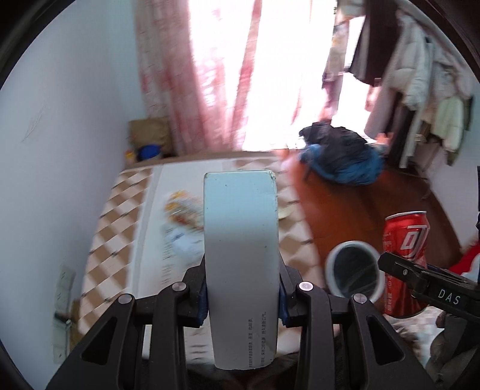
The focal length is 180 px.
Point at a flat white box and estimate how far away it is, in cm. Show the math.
Pixel: (240, 255)
Edges: (205, 272), (279, 268)
Size in pixels = sqrt((279 - 205)**2 + (272 - 268)**2) = 74 px
Physical size ~ 3.6 cm
Depth = focal length * physical size / size in pixels = 180 * 3.6 / 74 = 8.8 cm
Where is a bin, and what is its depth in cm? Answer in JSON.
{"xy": [354, 273], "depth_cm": 64.1}
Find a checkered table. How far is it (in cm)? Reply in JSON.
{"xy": [119, 210], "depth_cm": 45.1}
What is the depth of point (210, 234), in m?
0.085
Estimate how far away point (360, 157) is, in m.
0.996
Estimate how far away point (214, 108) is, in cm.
94.5
